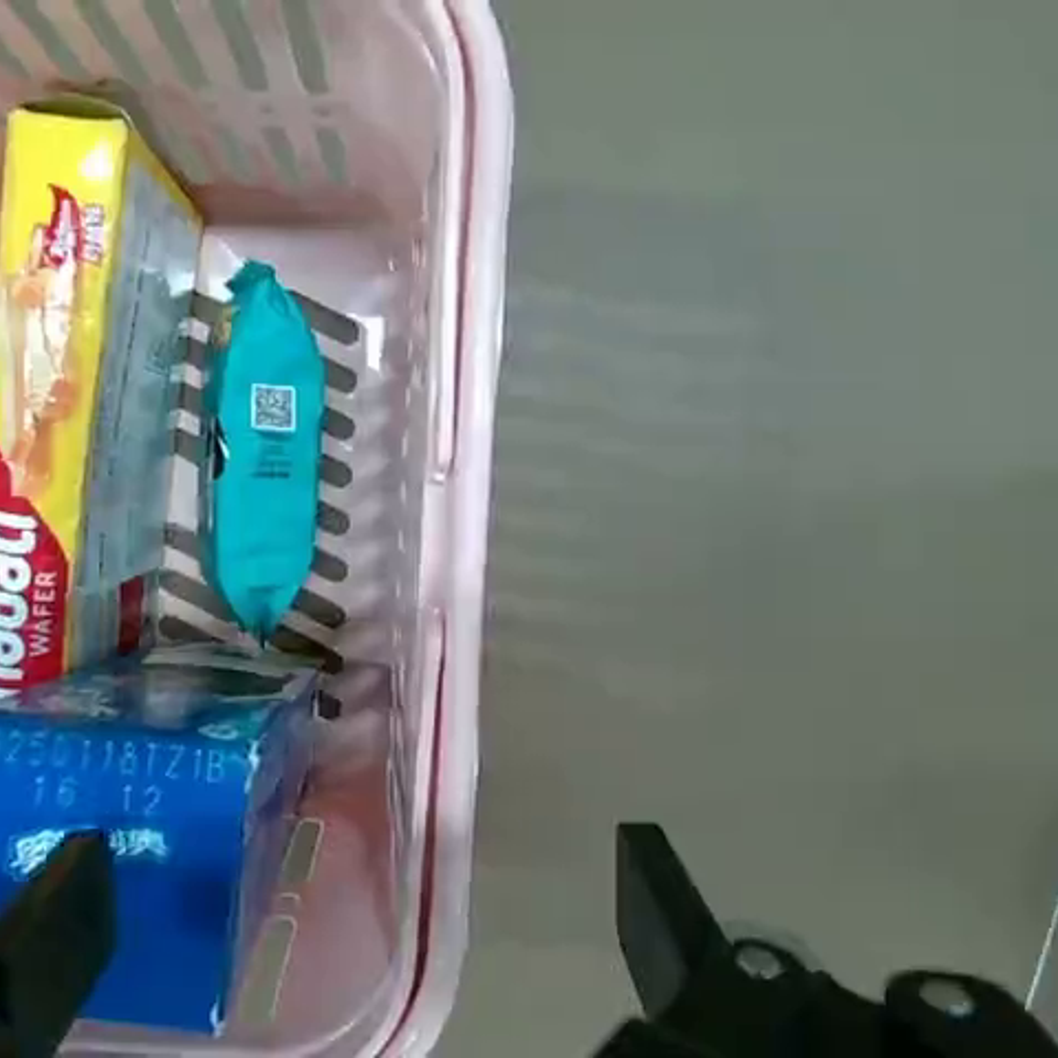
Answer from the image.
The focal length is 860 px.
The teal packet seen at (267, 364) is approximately 0.04 m in width.
